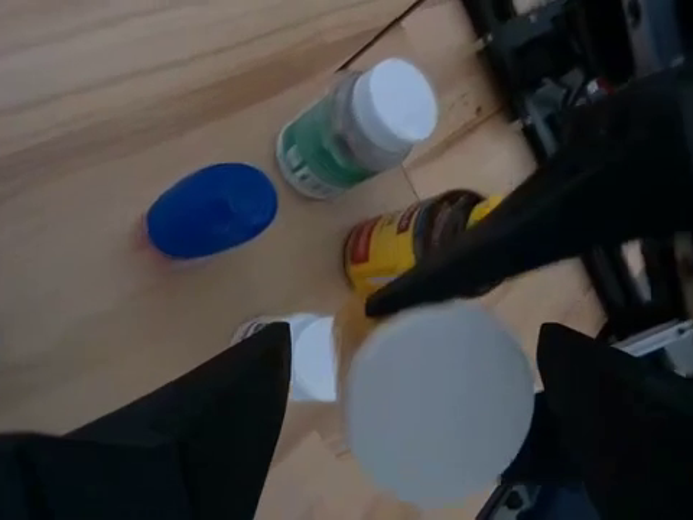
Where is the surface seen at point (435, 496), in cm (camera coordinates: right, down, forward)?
(2.0, 5.3, 10.4)

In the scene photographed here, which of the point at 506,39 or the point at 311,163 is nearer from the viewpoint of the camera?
the point at 311,163

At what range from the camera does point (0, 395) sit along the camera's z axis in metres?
0.25

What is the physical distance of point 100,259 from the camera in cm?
27.7

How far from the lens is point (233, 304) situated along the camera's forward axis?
1.035 ft

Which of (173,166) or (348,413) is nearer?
(348,413)

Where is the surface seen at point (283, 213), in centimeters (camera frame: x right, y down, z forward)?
(-4.5, -3.4, 34.4)

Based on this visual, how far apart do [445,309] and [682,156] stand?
5.5 centimetres

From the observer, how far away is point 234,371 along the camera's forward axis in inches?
3.06

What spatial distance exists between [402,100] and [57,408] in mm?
251

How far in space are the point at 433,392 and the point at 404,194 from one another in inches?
12.65

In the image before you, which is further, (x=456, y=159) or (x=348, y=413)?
(x=456, y=159)

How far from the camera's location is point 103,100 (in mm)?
330

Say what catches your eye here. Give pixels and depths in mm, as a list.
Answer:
- blue-capped bottle (211, 210): 219 mm
- white cap (439, 405): 102 mm
- green-labelled bottle (361, 122): 261 mm

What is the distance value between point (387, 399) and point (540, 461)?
4.8 centimetres

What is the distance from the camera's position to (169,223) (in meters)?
0.22

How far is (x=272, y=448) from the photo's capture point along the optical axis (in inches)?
3.63

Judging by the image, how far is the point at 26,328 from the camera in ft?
0.83
